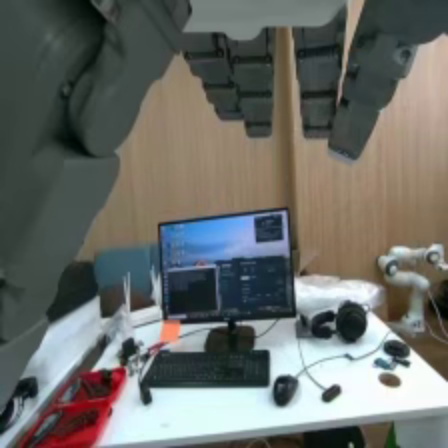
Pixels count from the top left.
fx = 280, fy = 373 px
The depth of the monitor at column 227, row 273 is 110.0 centimetres.
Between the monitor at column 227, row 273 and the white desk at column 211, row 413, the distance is 40.6 centimetres.
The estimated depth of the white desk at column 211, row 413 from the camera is 80.0 centimetres.
